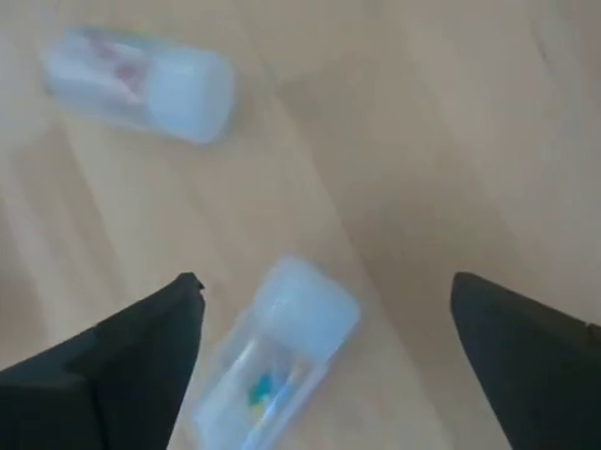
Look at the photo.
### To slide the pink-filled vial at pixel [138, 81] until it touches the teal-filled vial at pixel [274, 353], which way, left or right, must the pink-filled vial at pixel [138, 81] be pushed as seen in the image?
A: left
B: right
B

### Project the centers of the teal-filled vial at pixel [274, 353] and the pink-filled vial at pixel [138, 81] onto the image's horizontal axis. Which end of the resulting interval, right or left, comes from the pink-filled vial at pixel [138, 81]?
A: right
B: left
B

